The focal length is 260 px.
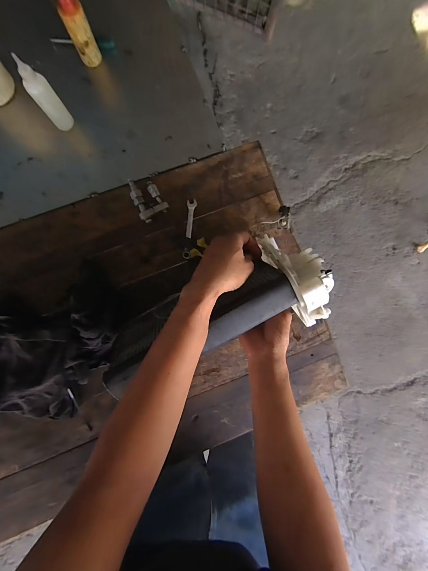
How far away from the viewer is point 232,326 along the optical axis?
1.196 feet

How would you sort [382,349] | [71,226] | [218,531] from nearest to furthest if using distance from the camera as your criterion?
[218,531], [71,226], [382,349]

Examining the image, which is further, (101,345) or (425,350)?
(425,350)

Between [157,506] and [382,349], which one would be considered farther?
[382,349]

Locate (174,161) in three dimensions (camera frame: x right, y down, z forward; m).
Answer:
(-0.087, -0.275, 0.567)

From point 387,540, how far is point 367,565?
157 mm

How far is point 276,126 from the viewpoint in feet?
4.468

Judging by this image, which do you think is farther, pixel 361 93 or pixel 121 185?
pixel 361 93

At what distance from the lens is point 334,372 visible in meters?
0.597

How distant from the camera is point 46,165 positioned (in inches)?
21.72

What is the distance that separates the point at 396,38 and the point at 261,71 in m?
0.761

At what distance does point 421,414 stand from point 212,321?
1.540 metres

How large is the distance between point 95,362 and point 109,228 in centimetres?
28.0

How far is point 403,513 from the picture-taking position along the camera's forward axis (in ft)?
4.146

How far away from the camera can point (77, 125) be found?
1.841 ft

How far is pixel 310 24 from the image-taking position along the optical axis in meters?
1.286

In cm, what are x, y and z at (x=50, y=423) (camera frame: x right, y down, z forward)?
(-34.2, 28.9, 53.6)

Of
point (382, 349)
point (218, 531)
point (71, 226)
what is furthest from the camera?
point (382, 349)

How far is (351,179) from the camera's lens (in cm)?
138.7

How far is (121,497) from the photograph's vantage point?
0.820 ft

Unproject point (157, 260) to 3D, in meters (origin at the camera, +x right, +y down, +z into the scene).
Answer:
(-0.125, -0.055, 0.566)

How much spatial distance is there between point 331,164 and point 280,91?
0.474 meters

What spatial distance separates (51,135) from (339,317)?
139.8cm
